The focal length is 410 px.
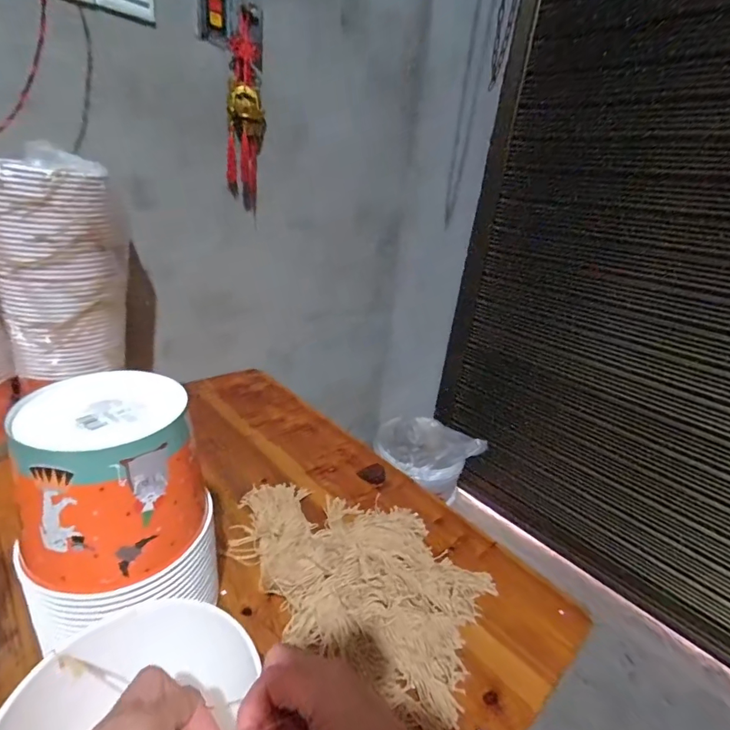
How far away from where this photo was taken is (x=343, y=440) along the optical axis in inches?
31.58

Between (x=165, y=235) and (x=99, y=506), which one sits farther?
(x=165, y=235)

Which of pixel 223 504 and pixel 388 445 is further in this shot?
pixel 388 445

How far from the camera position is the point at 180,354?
99.7cm

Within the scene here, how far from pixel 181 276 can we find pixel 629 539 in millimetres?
1530

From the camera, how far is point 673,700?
1062 mm

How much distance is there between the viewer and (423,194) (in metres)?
1.402

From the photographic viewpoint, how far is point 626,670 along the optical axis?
111.4cm

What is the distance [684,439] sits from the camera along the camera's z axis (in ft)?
3.607

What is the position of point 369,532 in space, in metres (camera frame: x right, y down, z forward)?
(0.006, 0.228, 0.560)

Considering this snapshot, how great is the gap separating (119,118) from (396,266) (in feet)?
2.667

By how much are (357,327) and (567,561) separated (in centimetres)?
112.3

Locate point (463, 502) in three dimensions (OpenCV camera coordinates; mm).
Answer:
(411, 570, 1710)

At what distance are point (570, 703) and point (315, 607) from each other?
40.10 inches

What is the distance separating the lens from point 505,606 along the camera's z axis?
1.703ft

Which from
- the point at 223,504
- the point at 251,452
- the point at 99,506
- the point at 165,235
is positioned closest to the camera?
the point at 99,506

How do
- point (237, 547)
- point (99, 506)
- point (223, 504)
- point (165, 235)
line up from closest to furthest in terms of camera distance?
point (99, 506) < point (237, 547) < point (223, 504) < point (165, 235)

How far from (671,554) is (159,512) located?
148.9 centimetres

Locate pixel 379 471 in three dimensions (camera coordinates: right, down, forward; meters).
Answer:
(0.025, 0.181, 0.699)

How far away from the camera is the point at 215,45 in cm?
76.9

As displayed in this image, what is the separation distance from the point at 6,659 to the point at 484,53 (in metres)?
1.587

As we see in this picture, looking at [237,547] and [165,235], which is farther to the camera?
[165,235]

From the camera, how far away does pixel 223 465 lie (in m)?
0.716
